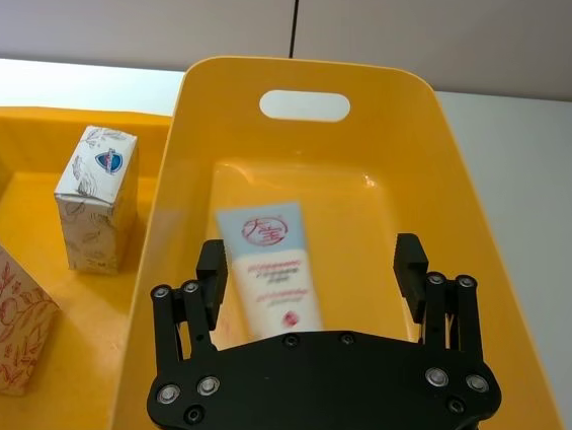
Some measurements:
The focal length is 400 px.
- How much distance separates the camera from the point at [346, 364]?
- 11.3 centimetres
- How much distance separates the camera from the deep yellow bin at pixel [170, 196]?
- 26.5 centimetres
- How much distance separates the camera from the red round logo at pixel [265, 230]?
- 34.7 centimetres
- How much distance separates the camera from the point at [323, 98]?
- 49.4 centimetres
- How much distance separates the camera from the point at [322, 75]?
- 33.2 centimetres
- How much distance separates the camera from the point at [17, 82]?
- 46.1 centimetres
